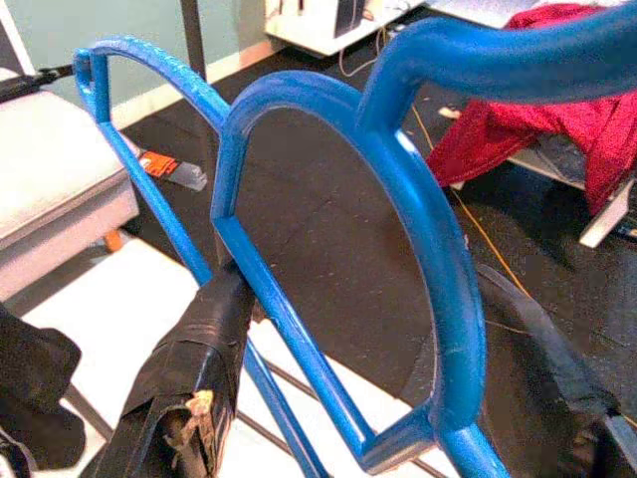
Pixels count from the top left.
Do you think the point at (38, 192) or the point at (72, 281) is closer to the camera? point at (38, 192)
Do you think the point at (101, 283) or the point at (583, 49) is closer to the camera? point at (583, 49)
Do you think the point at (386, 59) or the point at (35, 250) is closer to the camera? point at (386, 59)
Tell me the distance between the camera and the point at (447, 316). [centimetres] 6.3
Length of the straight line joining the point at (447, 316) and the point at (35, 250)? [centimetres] 91.5
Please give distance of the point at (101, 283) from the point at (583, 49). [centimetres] 109.0
